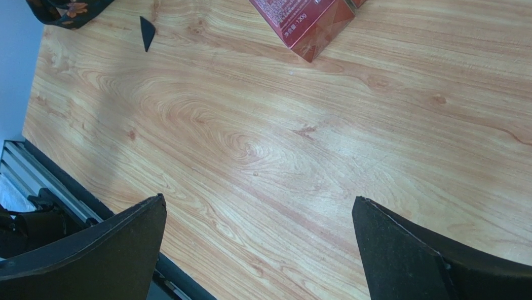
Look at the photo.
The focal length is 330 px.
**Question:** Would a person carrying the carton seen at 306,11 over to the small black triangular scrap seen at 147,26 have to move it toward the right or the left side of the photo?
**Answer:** left

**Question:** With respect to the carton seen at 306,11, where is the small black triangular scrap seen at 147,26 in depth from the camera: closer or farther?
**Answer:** farther

